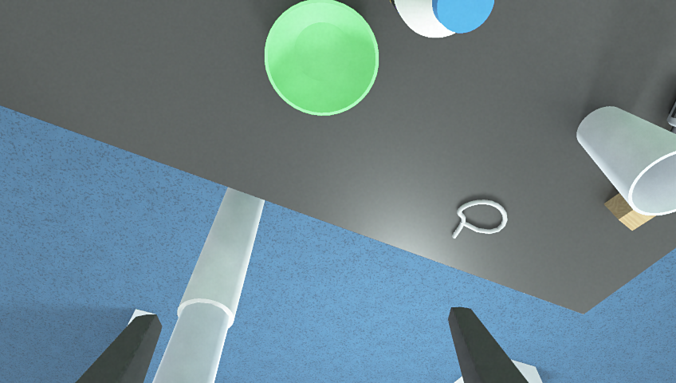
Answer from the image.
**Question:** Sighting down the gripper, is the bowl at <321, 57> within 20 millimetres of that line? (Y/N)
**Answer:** Y

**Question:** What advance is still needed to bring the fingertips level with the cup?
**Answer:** Approx. 221 millimetres.

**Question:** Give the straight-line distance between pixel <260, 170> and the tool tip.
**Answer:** The gap is 361 millimetres.

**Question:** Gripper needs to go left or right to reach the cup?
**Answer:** Right for the cup.

